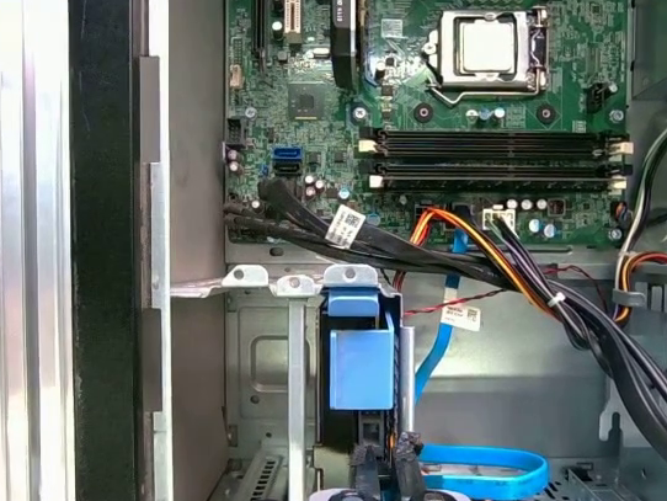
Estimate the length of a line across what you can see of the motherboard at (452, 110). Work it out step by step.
True span ~ 24.2 cm
Edges: (227, 110), (624, 110)
Span in pixels = 624 - 227 = 397 px
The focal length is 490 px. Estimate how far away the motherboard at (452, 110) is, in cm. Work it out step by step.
Depth = focal length * true span / span in pixels = 490 * 24.2 / 397 = 29.9 cm
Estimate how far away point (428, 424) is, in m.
0.321
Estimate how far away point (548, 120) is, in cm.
29.4
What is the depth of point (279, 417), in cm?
31.4
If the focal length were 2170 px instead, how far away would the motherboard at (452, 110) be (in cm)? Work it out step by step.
Depth = focal length * true span / span in pixels = 2170 * 24.2 / 397 = 132.3 cm
